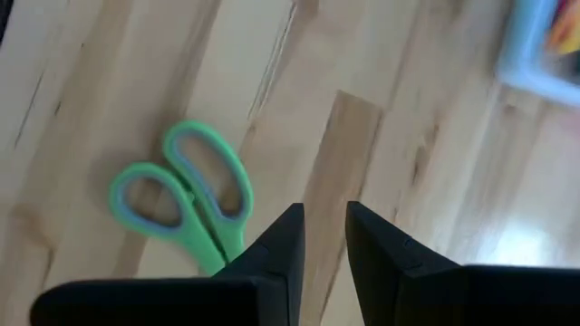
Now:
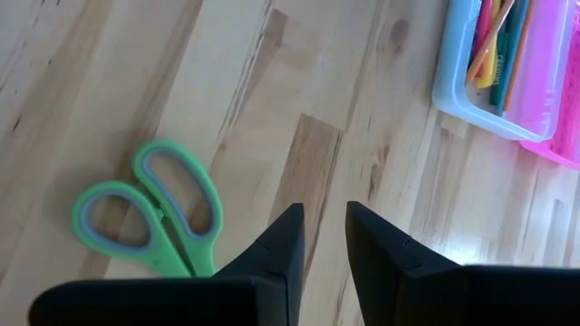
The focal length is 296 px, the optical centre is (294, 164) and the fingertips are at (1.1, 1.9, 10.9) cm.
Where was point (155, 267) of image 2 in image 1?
[188, 247]
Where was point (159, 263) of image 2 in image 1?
[192, 243]
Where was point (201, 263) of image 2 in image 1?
[232, 246]
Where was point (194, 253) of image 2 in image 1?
[224, 235]
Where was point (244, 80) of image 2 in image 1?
[275, 56]
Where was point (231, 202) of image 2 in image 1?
[262, 185]
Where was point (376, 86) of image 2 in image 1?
[428, 54]
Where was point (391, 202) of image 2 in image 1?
[438, 188]
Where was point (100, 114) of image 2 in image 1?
[130, 96]
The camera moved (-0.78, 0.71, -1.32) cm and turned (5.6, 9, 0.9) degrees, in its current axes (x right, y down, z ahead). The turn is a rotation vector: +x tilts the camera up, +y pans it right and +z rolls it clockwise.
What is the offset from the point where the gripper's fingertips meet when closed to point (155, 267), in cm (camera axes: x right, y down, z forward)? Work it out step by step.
In image 1: (188, 247)
Lens distortion: small
Corrected for the turn = (188, 247) rotated by (-5.6, -9, -0.9) degrees = (129, 289)
Parallax in x = 129 - 155 = -26 px
Pixels from centre = 129 - 294 = -165 px
Depth = (focal length * move right - pixels from centre * move ahead) / parallax = (296 * (-0.78) - (-165) * (-1.32)) / (-26) = (-230.88 - 217.8) / (-26) = -448.68 / (-26) = 17.3 cm
Right of the camera = (x - centre x) * depth / focal length = (155 - 294) * 17.3 / 296 = -8.1 cm
Down from the camera = (y - centre y) * depth / focal length = (267 - 164) * 17.3 / 296 = 6.0 cm
Offset = (right, down, depth) - fingertips = (-8.1, 6.0, 17.3) - (1.1, 1.9, 10.9) = (-9.2, 4.1, 6.4) cm
Is that point where the fingertips would close? no
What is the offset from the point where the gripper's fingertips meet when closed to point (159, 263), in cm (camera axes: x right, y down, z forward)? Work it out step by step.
In image 1: (192, 243)
Lens distortion: small
Corrected for the turn = (192, 243) rotated by (-5.6, -9, -0.9) degrees = (134, 284)
Parallax in x = 134 - 159 = -25 px
Pixels from centre = 134 - 294 = -160 px
Depth = (focal length * move right - pixels from centre * move ahead) / parallax = (296 * (-0.78) - (-160) * (-1.32)) / (-25) = (-230.88 - 211.2) / (-25) = -442.08 / (-25) = 17.7 cm
Right of the camera = (x - centre x) * depth / focal length = (159 - 294) * 17.7 / 296 = -8.1 cm
Down from the camera = (y - centre y) * depth / focal length = (263 - 164) * 17.7 / 296 = 5.9 cm
Offset = (right, down, depth) - fingertips = (-8.1, 5.9, 17.7) - (1.1, 1.9, 10.9) = (-9.2, 4.0, 6.8) cm
Is that point where the fingertips would close? no
